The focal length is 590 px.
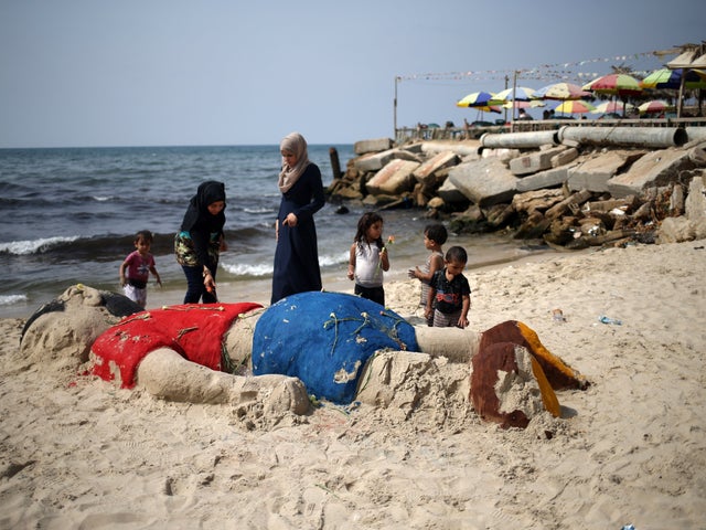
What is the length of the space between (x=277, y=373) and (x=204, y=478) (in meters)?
0.91

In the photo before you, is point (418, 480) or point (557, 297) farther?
point (557, 297)

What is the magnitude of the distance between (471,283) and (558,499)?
17.7 feet

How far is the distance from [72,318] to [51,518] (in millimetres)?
1877

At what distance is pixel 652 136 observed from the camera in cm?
1316

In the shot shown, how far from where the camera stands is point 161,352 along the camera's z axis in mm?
3832

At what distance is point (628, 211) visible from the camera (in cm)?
1145

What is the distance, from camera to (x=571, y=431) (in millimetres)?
3447

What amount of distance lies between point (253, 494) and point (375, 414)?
0.93m

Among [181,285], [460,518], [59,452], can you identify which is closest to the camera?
[460,518]

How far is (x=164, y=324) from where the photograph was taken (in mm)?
4082

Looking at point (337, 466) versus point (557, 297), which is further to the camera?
point (557, 297)

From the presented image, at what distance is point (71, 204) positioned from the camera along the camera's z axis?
73.9 feet

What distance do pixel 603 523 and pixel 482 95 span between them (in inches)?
977

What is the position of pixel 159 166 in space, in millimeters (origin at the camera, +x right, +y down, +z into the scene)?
(-17135, -8740, 52312)

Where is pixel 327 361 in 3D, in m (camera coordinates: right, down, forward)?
(-0.16, 0.60, 3.67)

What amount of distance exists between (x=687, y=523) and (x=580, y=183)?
461 inches

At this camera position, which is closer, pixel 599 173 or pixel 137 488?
pixel 137 488

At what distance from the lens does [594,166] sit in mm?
13523

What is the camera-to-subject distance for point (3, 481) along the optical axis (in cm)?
297

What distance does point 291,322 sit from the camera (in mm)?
3801

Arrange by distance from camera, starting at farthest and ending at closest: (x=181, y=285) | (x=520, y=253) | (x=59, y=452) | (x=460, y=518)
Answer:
(x=520, y=253)
(x=181, y=285)
(x=59, y=452)
(x=460, y=518)

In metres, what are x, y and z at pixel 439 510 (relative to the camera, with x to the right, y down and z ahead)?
(0.41, 1.17, 2.81)
